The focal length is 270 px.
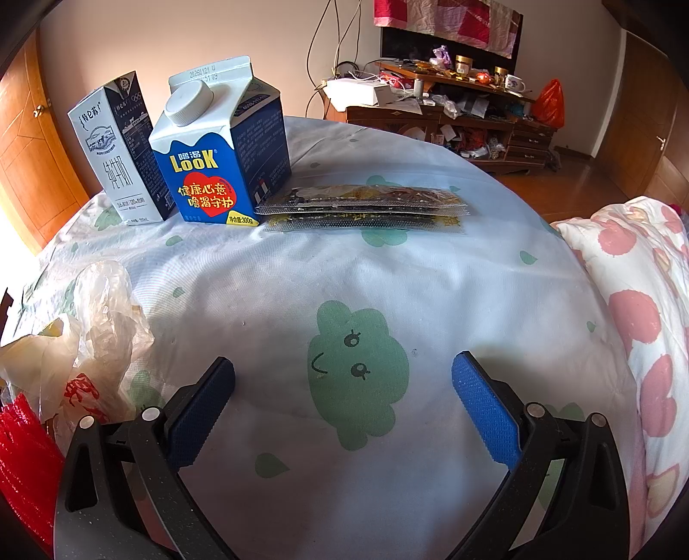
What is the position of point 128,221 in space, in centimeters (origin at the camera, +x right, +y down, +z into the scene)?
(-19.3, -5.6, 18.0)

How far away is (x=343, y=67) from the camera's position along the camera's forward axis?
107.0 cm

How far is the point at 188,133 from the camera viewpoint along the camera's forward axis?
0.120 meters

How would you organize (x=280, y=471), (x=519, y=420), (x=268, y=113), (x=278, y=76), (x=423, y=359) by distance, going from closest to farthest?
(x=519, y=420) < (x=280, y=471) < (x=423, y=359) < (x=268, y=113) < (x=278, y=76)

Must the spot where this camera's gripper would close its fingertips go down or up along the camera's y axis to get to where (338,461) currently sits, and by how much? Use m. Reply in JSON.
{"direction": "down", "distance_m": 0.034}

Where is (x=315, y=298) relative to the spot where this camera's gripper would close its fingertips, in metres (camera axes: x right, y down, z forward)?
(-0.014, -0.028, 0.004)

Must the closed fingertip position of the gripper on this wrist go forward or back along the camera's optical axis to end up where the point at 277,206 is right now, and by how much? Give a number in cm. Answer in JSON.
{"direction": "forward", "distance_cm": 2.6}

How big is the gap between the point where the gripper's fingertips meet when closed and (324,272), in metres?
0.045

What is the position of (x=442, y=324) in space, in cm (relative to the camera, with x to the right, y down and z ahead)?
(4.8, 2.0, 11.9)

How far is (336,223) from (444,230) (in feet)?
0.221

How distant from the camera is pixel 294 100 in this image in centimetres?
121.3

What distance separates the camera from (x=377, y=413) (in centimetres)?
9.9

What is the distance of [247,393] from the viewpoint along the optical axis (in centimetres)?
10.6

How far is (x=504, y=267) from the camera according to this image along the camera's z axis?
133 millimetres

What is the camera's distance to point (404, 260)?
0.469ft

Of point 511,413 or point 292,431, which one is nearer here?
point 511,413

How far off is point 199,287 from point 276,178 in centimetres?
9.7

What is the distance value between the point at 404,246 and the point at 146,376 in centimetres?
16.3

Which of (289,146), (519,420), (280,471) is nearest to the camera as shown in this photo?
(519,420)

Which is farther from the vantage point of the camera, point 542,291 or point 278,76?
point 278,76

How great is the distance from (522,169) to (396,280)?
1861 mm

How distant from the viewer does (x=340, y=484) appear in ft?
0.269

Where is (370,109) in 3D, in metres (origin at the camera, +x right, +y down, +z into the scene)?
(0.122, -0.703, 0.910)

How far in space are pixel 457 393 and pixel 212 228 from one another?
0.181 m

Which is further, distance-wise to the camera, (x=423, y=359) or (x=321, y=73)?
(x=321, y=73)

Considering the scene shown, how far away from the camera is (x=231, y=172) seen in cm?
14.1

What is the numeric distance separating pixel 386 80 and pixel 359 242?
1334 mm
